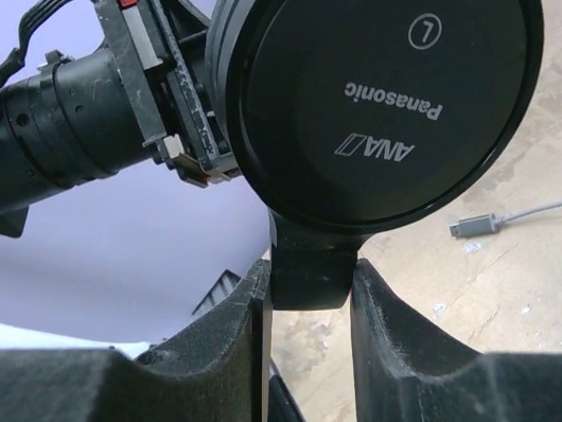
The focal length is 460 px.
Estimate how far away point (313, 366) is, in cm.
52.1
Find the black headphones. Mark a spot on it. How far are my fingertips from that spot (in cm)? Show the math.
Where the fingertips would meet: pixel (313, 268), depth ~ 15.0 cm
Black headphones: pixel (373, 54), depth ~ 9.2 cm
Ahead = object depth - fingertip depth = 9.2 - 15.0 = -5.8 cm
Right of the fingertips ~ 1.3 cm
Down from the fingertips ~ -4.8 cm
Distance = sqrt(ahead**2 + right**2 + down**2) = sqrt((-5.8)**2 + 1.3**2 + (-4.8)**2) = 7.6 cm
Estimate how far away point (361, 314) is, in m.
0.105
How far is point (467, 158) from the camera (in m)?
0.111
